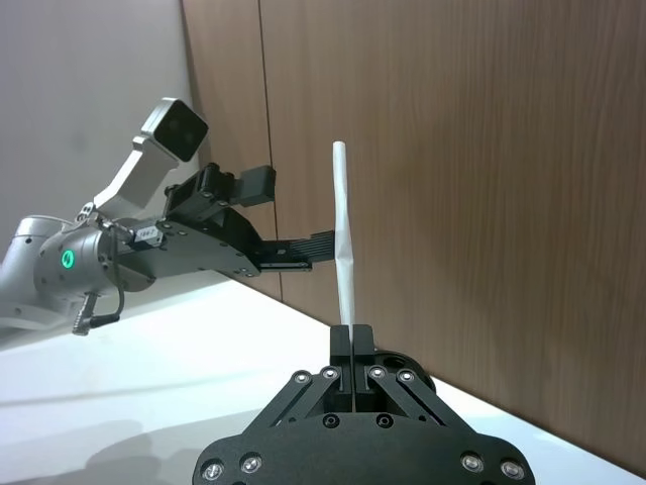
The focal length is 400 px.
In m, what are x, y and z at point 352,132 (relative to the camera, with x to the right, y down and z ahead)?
(0.038, -0.151, 0.547)

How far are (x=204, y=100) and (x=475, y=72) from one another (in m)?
0.663

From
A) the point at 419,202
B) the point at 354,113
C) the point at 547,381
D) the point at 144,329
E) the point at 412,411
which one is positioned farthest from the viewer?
the point at 144,329

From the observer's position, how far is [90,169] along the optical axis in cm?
83.3

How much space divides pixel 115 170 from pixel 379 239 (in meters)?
0.636

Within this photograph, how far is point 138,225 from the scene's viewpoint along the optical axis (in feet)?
0.885

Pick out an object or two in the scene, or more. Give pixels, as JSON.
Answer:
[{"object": "straw", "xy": [343, 216]}]

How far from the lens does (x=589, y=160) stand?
1.084 feet

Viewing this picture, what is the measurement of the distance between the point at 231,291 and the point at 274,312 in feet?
0.515

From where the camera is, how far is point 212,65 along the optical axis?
2.679 ft

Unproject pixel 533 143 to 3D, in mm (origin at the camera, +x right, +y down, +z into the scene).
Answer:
(192, -91, 364)

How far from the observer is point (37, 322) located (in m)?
0.330

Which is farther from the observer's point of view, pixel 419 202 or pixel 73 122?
pixel 73 122

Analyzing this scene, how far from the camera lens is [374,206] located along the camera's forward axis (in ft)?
1.786

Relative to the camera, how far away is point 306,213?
0.677m

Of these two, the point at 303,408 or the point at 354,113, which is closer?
the point at 303,408

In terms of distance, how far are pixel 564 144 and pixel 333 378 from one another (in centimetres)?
31.6

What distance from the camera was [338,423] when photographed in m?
0.113
